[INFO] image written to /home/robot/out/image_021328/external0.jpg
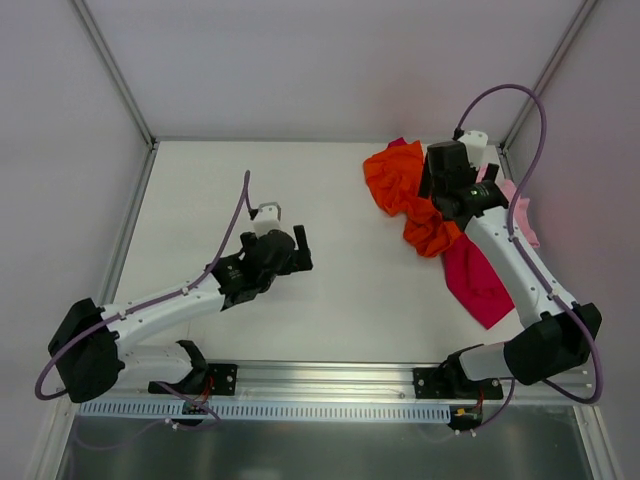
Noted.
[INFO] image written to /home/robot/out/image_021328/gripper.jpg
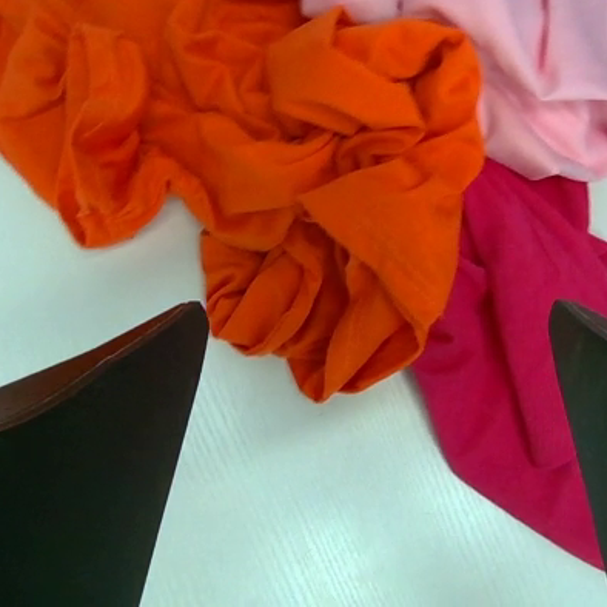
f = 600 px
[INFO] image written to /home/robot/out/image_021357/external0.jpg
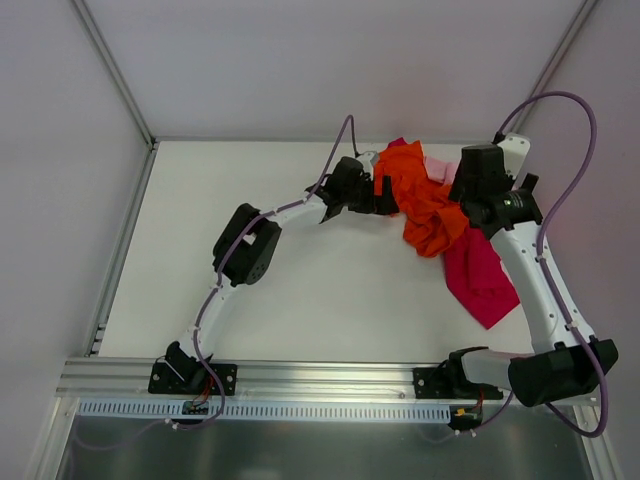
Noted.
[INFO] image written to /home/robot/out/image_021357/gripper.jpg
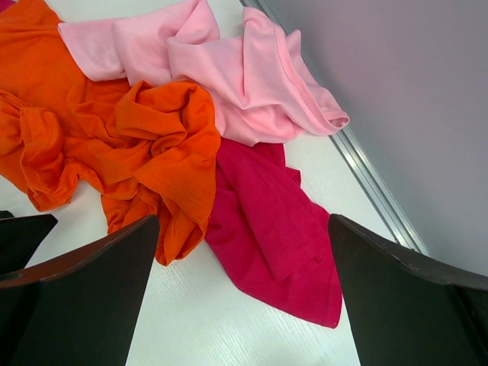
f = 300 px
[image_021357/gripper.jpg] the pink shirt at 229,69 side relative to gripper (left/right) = left
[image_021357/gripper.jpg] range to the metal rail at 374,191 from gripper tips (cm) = 38
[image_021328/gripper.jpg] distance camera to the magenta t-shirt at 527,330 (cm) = 36
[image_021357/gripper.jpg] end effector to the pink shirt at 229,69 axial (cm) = 25
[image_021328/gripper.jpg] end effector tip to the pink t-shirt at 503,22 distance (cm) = 23
